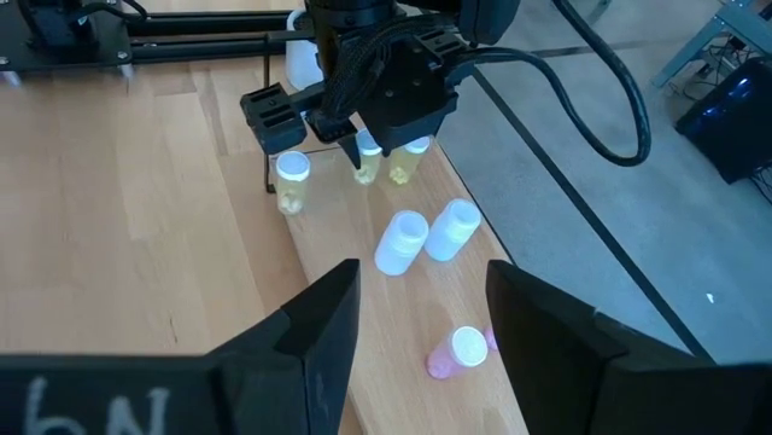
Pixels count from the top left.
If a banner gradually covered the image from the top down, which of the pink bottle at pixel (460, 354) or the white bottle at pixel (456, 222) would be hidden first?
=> the white bottle
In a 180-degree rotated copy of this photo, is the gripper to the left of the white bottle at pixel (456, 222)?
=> no
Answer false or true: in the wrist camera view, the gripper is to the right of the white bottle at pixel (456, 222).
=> false
